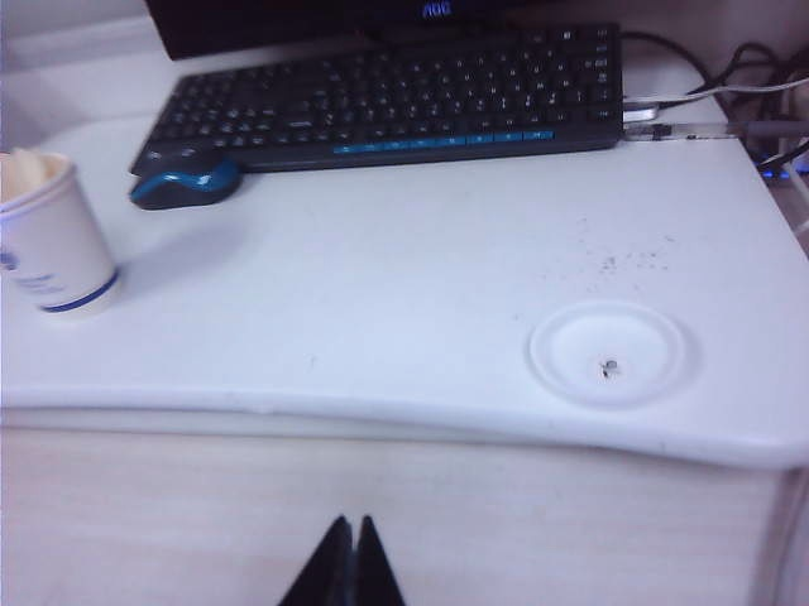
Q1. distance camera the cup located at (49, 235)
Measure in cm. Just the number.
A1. 34.1

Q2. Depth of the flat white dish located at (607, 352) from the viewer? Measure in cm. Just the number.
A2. 27.6

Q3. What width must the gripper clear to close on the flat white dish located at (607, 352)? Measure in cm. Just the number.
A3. 7.8

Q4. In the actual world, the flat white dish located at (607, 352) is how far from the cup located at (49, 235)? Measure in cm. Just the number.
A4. 32.0

